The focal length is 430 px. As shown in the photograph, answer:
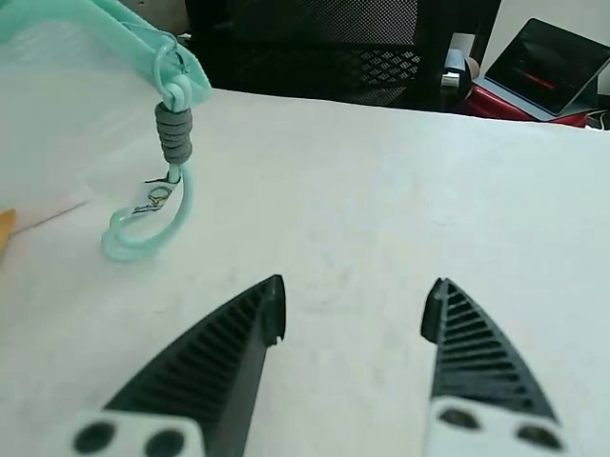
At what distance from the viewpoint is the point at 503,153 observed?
0.376 meters

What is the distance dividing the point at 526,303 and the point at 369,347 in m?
0.104

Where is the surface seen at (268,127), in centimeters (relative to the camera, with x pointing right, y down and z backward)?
(-4.3, -9.3, -39.1)

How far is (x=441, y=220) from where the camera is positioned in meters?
0.312

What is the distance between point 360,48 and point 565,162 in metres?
0.364

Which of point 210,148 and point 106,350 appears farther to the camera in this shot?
point 210,148

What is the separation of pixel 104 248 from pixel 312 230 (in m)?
0.136

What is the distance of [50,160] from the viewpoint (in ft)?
1.133

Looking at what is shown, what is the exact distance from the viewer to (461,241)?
297 mm

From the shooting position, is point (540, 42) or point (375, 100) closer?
point (375, 100)

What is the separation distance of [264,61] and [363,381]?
1.866 ft

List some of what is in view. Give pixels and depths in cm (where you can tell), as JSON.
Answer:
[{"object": "black chair", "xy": [315, 49], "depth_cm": 64.2}, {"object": "grey bead", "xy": [173, 131]}]

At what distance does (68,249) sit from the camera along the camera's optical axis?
27.7 cm

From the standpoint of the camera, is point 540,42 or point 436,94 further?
point 540,42

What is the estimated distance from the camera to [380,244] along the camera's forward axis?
0.293m

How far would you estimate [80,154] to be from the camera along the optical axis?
352mm

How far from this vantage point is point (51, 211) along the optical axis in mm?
302

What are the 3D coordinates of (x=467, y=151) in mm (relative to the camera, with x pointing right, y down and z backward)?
(133, -67, -377)
